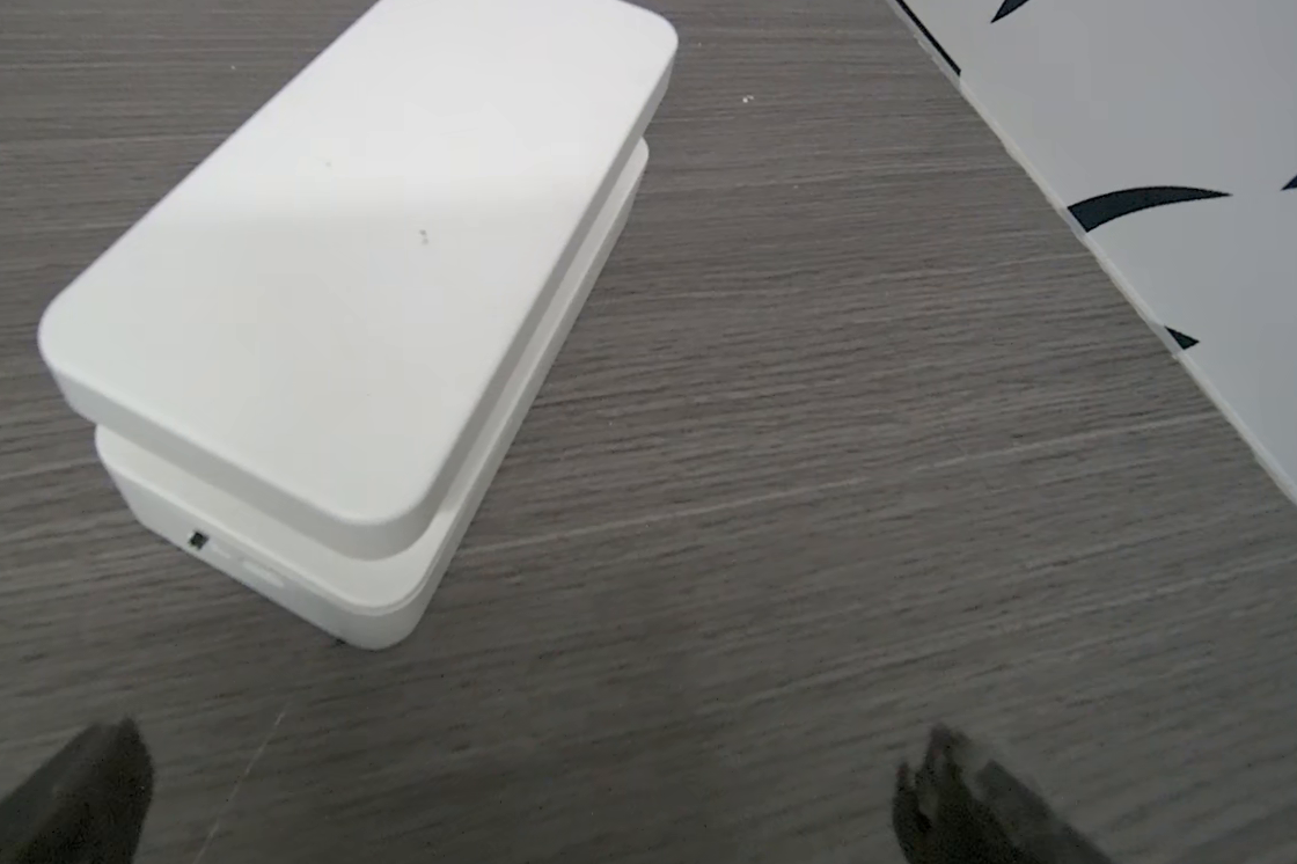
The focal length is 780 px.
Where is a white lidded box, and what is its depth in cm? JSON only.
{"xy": [354, 243], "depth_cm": 14.0}
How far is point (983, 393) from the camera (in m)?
0.22
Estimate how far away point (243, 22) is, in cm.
26.6
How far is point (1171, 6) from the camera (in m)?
0.29
